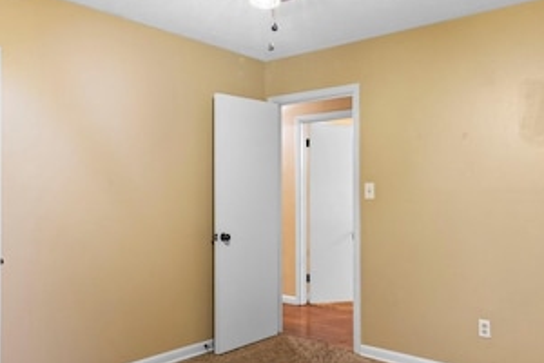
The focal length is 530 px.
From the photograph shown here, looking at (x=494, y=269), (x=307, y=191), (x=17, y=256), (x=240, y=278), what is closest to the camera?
(x=17, y=256)

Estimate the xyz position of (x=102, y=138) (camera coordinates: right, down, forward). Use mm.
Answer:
(-1179, -289, 3587)

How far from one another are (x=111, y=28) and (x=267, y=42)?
131 cm

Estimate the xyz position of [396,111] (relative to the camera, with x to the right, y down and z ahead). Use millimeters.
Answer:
(931, -525, 4172)

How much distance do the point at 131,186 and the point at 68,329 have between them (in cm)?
108

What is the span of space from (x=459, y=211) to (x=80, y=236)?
262 centimetres

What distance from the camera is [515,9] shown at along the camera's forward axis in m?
3.66

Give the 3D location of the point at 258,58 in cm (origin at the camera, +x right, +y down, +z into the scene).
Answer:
(-14, -111, 491)

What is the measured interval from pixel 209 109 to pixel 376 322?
2.17 meters

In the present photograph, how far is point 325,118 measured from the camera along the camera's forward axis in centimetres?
612

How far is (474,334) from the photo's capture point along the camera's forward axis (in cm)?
375

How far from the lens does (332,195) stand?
633 centimetres

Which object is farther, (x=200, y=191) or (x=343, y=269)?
(x=343, y=269)

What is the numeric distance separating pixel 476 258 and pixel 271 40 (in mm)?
2270

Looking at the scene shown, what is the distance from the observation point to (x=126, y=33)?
377 centimetres

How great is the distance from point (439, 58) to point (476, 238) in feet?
4.27

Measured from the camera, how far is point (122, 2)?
11.3 ft

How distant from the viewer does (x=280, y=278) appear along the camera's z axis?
193 inches

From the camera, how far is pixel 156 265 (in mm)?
3954

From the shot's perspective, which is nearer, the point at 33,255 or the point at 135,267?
the point at 33,255

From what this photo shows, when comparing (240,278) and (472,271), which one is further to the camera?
(240,278)

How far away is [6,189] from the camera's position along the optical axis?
304 centimetres

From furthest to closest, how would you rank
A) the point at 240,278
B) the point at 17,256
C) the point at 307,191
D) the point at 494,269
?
the point at 307,191
the point at 240,278
the point at 494,269
the point at 17,256
